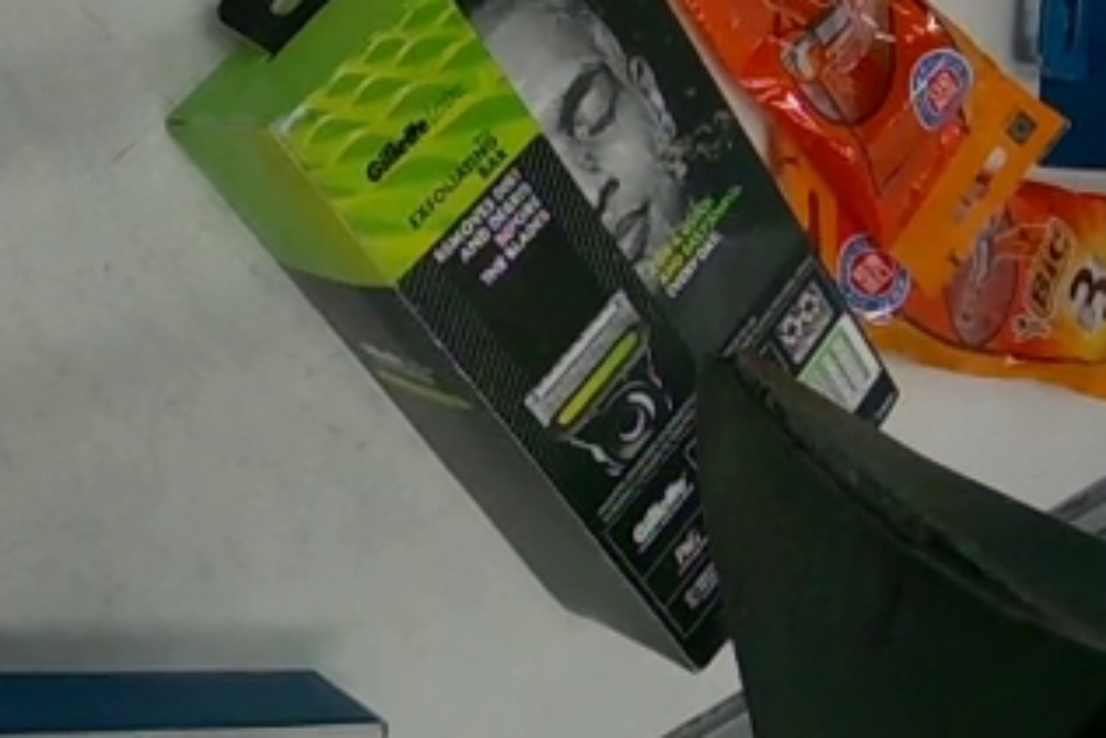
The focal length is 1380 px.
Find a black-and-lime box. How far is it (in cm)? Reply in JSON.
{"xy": [470, 127], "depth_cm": 29.0}
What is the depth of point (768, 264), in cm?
33.9
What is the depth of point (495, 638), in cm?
37.3
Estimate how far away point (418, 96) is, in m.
0.283
